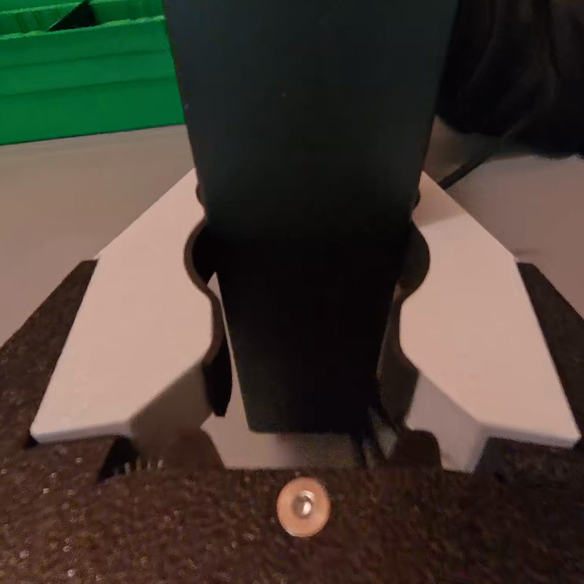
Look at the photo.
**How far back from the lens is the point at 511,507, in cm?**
Approx. 5.5 centimetres

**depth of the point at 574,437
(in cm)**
Approx. 6.5 centimetres

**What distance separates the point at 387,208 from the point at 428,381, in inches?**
Approx. 1.5 inches

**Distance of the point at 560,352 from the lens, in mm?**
Approx. 75 millimetres

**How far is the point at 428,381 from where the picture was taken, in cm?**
Approx. 7.1 centimetres

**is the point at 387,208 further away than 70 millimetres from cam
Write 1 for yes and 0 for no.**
1

